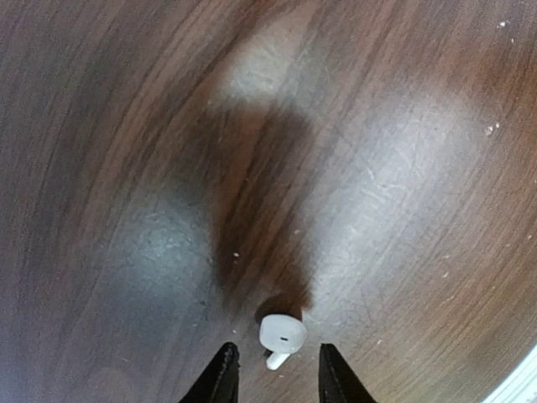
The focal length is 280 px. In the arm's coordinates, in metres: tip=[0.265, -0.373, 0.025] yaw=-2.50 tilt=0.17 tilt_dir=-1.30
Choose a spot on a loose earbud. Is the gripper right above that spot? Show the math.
Loose earbud: at (283, 333)
Where the gripper would land: (277, 347)
Gap right in the image: about 0.002 m
Gap up in the image: about 0.006 m
Image right, in the arm's axes = (cos(yaw), sin(yaw)) = (cos(-2.50), sin(-2.50)) = (-0.801, -0.598)
Image up, in the arm's axes = (-sin(yaw), cos(yaw)) = (0.598, -0.801)
Move = gap right * image right + gap up * image up = 0.002 * (-0.801, -0.598) + 0.006 * (0.598, -0.801) = (0.002, -0.006) m
New position = tip + move = (0.265, -0.373) + (0.002, -0.006) = (0.267, -0.379) m
Length of the move = sqrt(0.002^2 + (-0.006)^2) = 0.006 m
Lined up (within 0.02 m)? 0.006 < 0.02, so yes
